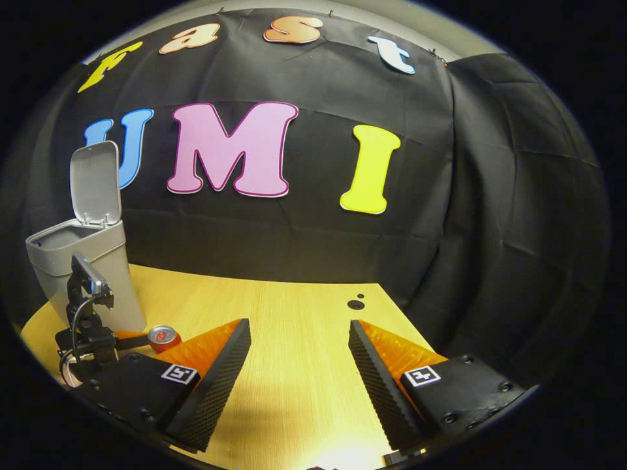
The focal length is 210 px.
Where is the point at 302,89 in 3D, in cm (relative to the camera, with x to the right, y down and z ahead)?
(-1.9, -46.9, 45.2)

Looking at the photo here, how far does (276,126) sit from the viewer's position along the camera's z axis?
47.8 centimetres

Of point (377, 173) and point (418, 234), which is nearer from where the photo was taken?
point (377, 173)

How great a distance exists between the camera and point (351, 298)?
64.7cm

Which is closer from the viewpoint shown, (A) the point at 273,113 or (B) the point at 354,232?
(A) the point at 273,113

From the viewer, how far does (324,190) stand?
582mm

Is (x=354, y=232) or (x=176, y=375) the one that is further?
(x=354, y=232)

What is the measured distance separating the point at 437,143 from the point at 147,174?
0.970 meters

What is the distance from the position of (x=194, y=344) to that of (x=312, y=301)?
0.538 m

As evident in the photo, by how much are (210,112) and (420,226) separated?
799 mm

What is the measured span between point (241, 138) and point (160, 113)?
0.293 metres

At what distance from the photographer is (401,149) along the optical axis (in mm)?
578

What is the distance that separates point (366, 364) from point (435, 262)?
80.0cm

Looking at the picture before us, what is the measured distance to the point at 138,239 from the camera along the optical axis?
20.83 inches

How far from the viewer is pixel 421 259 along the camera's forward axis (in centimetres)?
76.4

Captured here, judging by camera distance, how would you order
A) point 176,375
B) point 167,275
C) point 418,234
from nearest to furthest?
point 176,375 → point 167,275 → point 418,234

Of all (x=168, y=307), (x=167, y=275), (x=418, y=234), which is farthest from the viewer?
(x=418, y=234)

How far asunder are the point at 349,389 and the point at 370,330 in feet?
1.024

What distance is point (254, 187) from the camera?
1.757 feet

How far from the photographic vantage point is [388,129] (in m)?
0.545

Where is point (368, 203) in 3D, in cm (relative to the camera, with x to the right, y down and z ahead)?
(17.1, -11.1, 62.4)

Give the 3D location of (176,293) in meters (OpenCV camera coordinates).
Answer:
(-0.407, 0.198, 0.502)

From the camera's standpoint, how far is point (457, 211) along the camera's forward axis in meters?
0.659
